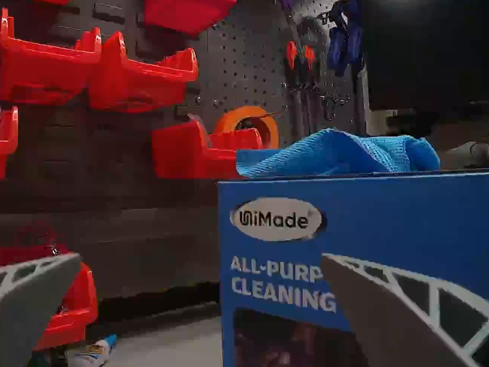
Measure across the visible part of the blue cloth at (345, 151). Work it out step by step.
Physical size ≈ 15.1 cm
Edge pixels: (236, 155), (432, 148)
Size in the image = sqrt((432 - 236)^2 + (155 - 148)^2) = 196 px
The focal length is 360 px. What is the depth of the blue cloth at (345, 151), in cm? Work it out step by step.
Depth = focal length * physical size / size in the image = 360 * 15.1 / 196 = 27.7 cm
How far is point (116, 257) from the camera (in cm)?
52.6
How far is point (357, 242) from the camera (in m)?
0.166
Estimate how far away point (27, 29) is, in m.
0.500
